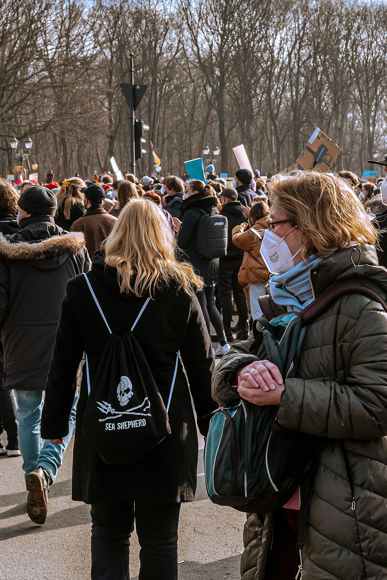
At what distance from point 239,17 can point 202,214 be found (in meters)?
43.3

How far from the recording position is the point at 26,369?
19.2 feet

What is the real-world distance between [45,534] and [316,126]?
50.1m

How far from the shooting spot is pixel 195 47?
53361 millimetres

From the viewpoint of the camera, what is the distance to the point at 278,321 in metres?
2.76

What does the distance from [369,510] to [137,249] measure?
1675mm

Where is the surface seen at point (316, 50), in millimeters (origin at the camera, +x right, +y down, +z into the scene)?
(7456, -14535, 55452)

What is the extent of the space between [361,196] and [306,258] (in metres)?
7.77

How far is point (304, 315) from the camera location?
261 cm

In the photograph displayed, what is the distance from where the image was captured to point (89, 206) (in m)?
9.42

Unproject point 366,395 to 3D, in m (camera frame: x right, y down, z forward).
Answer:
(0.45, 0.27, 2.48)

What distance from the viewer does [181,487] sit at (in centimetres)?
384

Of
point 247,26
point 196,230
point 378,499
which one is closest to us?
point 378,499

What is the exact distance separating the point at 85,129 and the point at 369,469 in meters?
45.1

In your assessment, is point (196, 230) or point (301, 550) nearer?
point (301, 550)

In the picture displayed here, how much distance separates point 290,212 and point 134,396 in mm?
1275

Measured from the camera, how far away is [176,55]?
178 feet

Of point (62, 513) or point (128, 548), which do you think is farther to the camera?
point (62, 513)

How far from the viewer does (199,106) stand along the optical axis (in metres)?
65.3

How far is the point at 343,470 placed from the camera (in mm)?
2543

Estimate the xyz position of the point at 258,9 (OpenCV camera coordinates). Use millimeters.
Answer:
(3692, -15880, 51556)

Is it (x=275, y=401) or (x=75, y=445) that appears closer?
(x=275, y=401)

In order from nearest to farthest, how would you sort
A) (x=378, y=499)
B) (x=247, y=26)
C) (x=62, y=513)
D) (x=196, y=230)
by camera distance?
(x=378, y=499) → (x=62, y=513) → (x=196, y=230) → (x=247, y=26)
